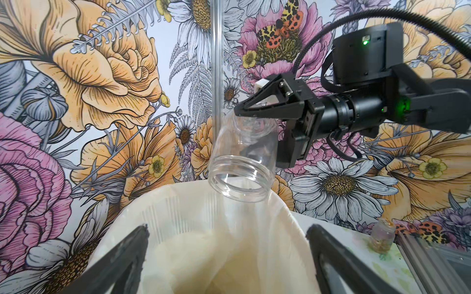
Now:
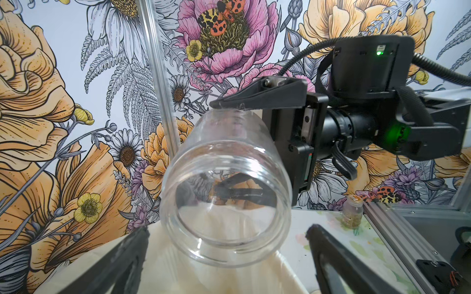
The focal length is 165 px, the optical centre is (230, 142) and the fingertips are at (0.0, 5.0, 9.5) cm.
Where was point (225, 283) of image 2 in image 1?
[247, 237]
